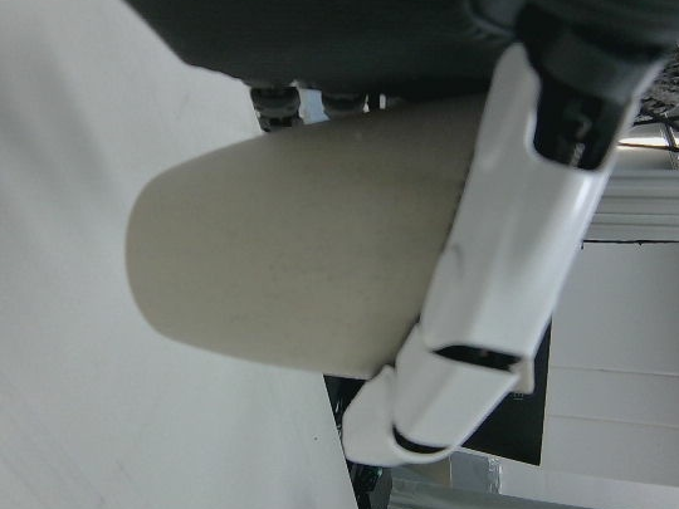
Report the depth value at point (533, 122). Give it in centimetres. About 7.3 centimetres from the camera.
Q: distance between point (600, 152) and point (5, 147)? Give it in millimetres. I'd say 320 millimetres.
